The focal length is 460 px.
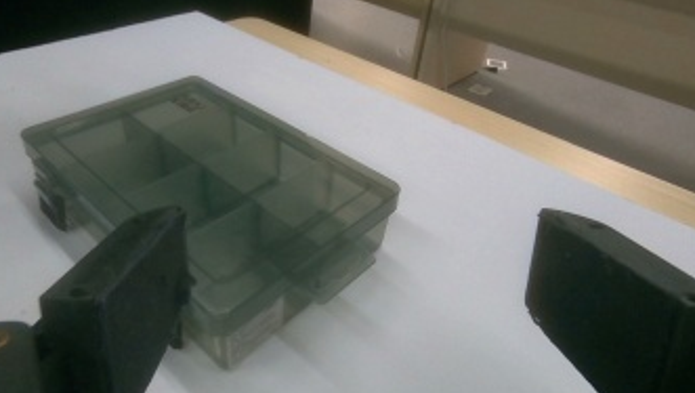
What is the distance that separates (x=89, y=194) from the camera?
0.233 metres

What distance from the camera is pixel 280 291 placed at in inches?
8.06

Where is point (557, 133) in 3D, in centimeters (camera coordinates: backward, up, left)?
(-186.8, 25.0, -82.9)

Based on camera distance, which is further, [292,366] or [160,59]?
[160,59]

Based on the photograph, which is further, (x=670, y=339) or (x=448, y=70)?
(x=448, y=70)

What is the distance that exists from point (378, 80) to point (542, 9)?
1215 millimetres

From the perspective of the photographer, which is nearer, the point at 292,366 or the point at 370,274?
the point at 292,366

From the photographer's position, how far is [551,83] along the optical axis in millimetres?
2265

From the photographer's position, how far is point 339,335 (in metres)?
0.236

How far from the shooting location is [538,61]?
8.064ft

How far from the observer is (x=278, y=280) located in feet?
0.667

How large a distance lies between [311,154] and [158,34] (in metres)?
0.346

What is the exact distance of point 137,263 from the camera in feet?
0.233

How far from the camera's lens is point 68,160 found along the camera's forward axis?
0.825 feet

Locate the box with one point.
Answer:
[208, 190]

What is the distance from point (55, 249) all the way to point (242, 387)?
145mm

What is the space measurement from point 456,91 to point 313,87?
173.0 centimetres

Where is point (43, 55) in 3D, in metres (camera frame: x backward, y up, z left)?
(-0.452, 0.147, 0.316)
